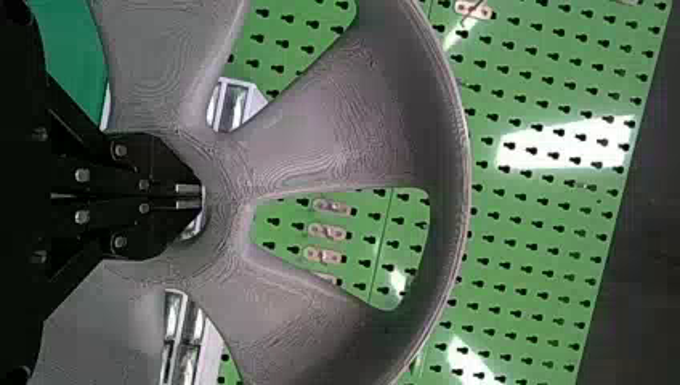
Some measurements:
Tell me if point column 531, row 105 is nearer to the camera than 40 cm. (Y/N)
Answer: N
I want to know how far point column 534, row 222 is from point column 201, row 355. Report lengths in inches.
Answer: Roughly 27.4 in.
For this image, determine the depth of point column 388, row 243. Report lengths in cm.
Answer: 72.0 cm or so.
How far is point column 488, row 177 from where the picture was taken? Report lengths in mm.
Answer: Approximately 720 mm.
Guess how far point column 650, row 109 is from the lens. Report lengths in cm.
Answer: Roughly 78.8 cm.
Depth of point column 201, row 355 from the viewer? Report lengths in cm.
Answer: About 55.0 cm.
